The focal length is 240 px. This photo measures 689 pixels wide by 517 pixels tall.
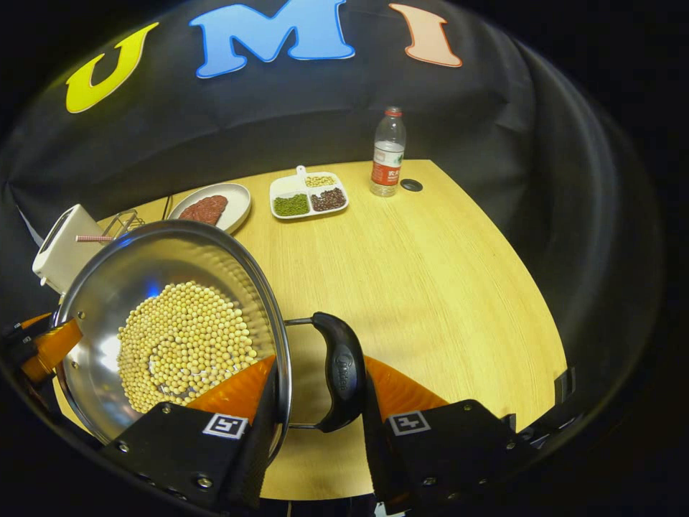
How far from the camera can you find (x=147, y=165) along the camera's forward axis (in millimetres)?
365

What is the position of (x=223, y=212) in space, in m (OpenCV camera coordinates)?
(-0.242, -0.108, 0.414)

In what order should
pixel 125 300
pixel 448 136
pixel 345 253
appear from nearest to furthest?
pixel 125 300, pixel 345 253, pixel 448 136

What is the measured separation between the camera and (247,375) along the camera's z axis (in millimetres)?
101

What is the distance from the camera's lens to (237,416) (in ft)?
0.211

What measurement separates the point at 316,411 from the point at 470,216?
1.554 feet

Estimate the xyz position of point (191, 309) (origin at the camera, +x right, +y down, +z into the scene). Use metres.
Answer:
(-0.138, 0.053, 0.171)

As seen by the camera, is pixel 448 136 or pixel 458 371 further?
pixel 448 136

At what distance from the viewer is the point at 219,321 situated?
6.60 inches

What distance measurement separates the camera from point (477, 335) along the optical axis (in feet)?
0.881

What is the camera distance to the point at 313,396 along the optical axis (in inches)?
8.43

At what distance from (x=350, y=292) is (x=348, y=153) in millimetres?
407

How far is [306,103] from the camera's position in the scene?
38.2 centimetres

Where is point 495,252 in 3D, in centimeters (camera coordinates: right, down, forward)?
(28.9, -1.5, 37.1)

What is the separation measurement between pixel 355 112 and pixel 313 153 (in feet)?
0.507

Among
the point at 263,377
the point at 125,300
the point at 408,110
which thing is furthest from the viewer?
the point at 408,110

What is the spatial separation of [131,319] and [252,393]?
0.191 m

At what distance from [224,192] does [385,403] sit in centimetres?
52.6

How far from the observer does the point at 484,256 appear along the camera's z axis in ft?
1.191

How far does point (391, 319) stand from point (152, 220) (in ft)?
1.835

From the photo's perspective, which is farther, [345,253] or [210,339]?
[345,253]

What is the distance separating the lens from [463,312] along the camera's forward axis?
0.293 m

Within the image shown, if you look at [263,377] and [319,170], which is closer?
[263,377]
